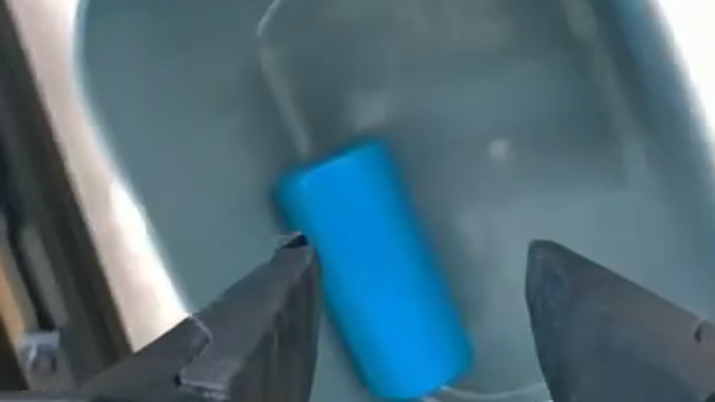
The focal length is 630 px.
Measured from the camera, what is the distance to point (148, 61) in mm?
124

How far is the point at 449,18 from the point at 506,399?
0.328 ft

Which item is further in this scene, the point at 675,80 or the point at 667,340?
the point at 675,80

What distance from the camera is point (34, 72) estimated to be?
7.41 inches

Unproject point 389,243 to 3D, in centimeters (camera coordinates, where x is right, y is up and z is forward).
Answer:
(0.7, -0.9, 14.3)

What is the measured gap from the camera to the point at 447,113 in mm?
154

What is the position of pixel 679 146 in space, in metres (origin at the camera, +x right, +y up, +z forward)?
(0.077, 0.013, 0.148)

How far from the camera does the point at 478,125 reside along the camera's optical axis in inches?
6.05

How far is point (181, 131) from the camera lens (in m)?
0.132

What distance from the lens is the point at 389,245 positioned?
0.143 meters

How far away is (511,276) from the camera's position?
164mm

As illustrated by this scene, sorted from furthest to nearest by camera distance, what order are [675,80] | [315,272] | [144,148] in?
[675,80] > [144,148] > [315,272]

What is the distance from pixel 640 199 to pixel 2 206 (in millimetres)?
175

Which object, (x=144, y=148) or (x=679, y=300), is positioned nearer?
(x=144, y=148)

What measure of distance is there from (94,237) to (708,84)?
17.8 cm

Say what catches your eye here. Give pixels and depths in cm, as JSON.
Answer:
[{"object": "grey-blue bin", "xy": [162, 92], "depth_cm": 12.8}, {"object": "blue block", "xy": [374, 267], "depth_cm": 14.3}]

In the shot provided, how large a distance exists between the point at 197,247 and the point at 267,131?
37mm

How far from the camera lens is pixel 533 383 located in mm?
170
